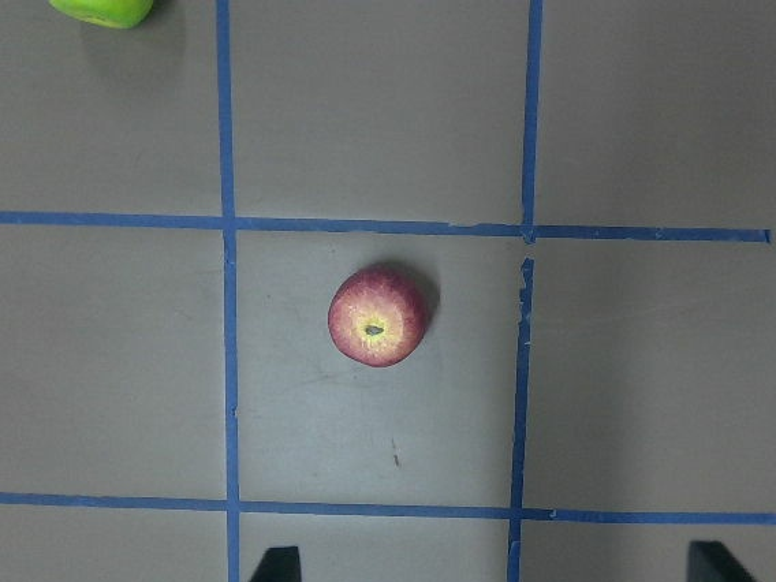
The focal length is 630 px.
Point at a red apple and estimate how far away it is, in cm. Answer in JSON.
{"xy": [377, 314], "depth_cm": 45.2}
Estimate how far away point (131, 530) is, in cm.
54.4
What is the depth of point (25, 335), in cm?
52.1
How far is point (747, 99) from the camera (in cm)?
48.8
